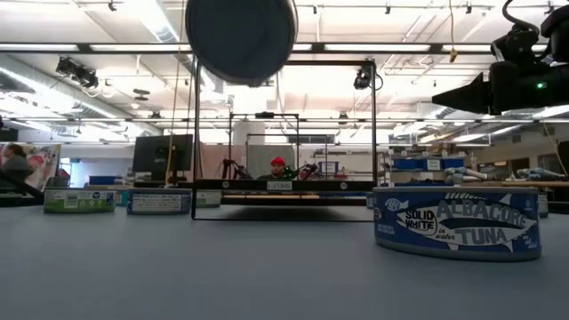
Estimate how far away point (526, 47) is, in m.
0.39
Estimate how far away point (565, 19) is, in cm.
39.7
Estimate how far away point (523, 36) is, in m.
0.39
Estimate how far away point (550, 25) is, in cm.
41.8
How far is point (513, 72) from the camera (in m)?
0.36
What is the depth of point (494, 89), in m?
0.37
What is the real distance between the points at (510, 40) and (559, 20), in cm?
7.8
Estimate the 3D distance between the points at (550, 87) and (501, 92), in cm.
9.0
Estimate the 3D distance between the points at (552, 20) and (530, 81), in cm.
9.9
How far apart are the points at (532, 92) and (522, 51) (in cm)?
5.9
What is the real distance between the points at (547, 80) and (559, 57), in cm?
6.6
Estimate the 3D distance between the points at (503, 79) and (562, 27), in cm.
13.9
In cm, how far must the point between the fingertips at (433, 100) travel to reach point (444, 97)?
2.0
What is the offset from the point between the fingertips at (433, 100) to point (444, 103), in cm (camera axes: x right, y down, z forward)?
0.9, 0.8, -1.7
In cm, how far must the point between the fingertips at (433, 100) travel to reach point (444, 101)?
2.1
